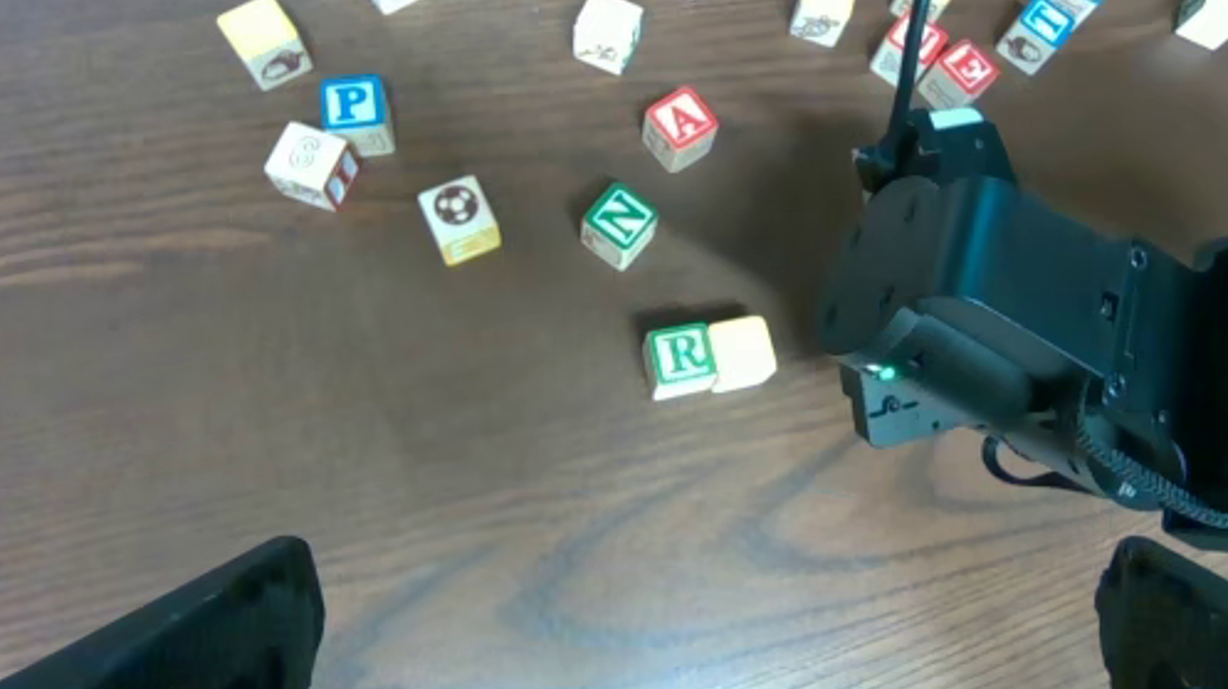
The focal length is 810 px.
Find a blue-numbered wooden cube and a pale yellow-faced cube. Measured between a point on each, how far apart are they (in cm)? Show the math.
Blue-numbered wooden cube: at (359, 124), depth ≈ 40.1 cm
Pale yellow-faced cube: at (826, 3), depth ≈ 47.3 cm
Difference in the image plane ≈ 26.0 cm
Depth difference = 47.3 − 40.1 = 7.2 cm
Straight-line distance = √(difference in the image plane² + depth difference²) = √(26.0² + 7.2²) = 27.0 cm
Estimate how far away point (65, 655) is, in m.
0.068
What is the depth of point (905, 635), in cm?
40.3
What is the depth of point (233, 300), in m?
0.393
